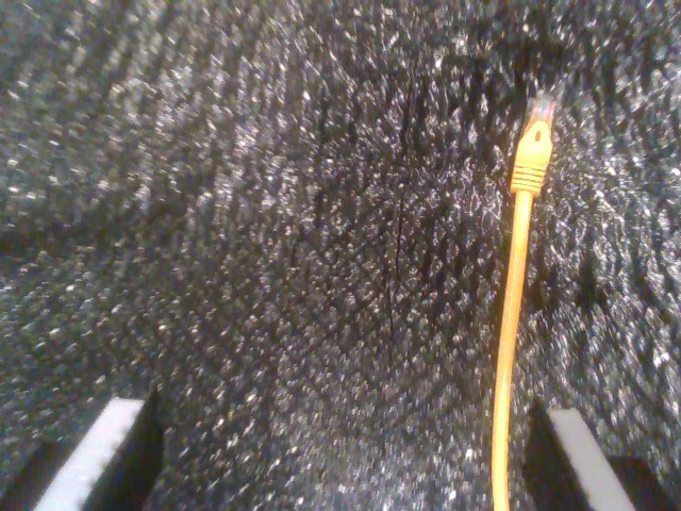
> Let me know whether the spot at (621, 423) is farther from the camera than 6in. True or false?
True.
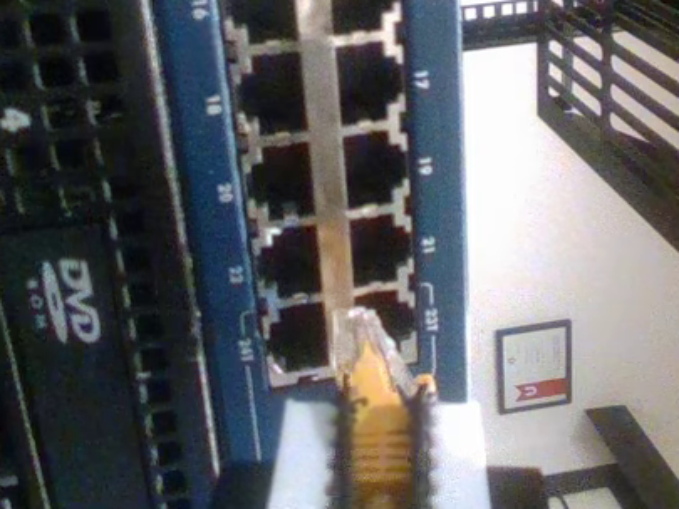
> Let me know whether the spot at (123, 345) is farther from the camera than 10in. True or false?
False.
